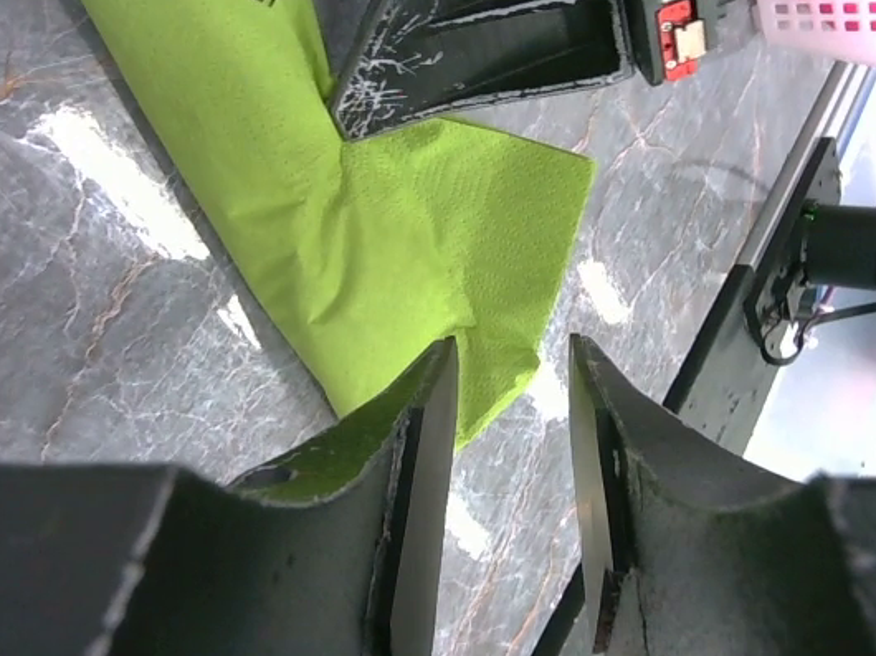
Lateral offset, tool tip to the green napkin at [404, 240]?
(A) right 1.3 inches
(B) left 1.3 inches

(B) left 1.3 inches

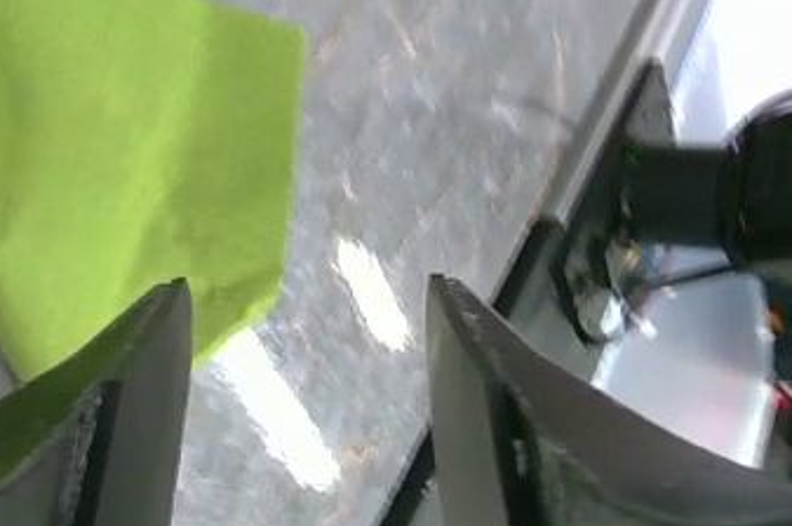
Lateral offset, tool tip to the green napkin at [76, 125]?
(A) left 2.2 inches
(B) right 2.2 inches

(A) left 2.2 inches

